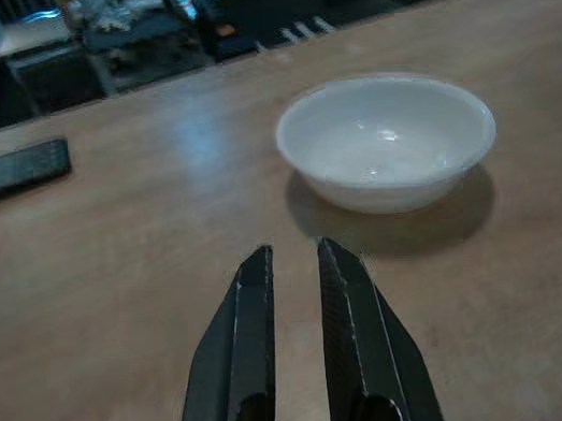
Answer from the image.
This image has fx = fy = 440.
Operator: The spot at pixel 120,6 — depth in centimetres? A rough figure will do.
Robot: 171 centimeters
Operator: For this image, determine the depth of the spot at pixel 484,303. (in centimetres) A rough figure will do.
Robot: 24 centimeters
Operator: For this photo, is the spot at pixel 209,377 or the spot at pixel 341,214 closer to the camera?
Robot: the spot at pixel 209,377
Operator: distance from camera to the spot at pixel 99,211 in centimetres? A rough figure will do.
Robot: 37 centimeters
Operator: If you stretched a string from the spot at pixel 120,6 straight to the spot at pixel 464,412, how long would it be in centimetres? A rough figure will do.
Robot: 189 centimeters
